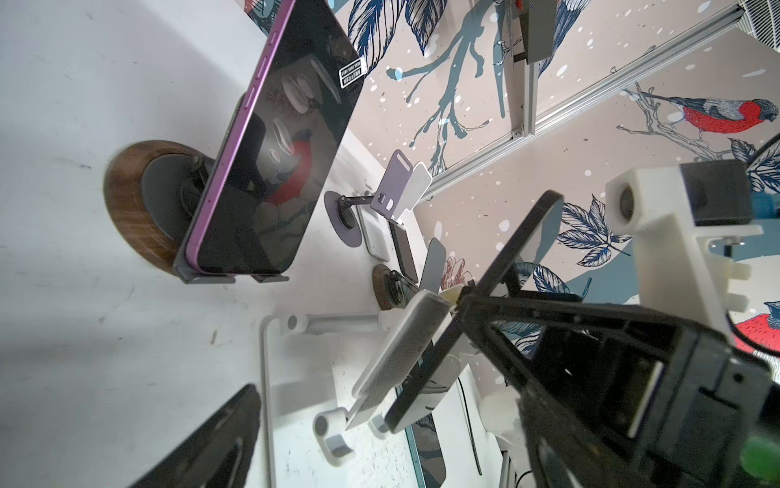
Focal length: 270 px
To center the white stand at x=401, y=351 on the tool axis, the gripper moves 0.008 meters right and 0.040 meters down.
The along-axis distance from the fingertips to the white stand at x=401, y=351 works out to 0.053 meters.
